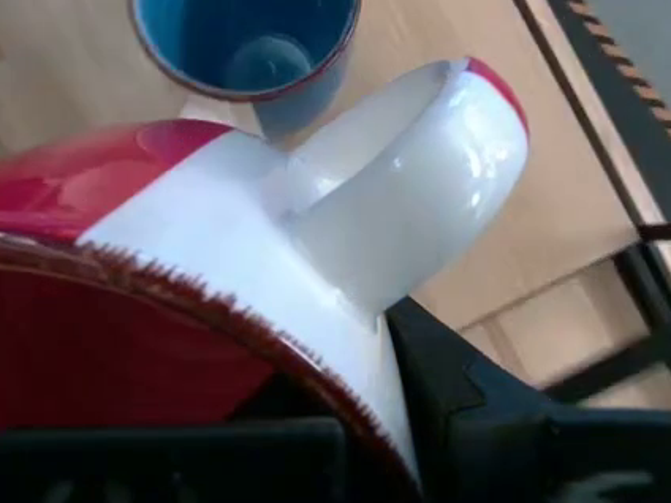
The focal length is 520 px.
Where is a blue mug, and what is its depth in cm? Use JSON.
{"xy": [244, 7], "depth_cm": 24.5}
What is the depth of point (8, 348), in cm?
10.6
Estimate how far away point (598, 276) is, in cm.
32.6
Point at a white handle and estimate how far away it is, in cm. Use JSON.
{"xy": [413, 163], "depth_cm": 7.1}
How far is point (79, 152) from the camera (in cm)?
7.5
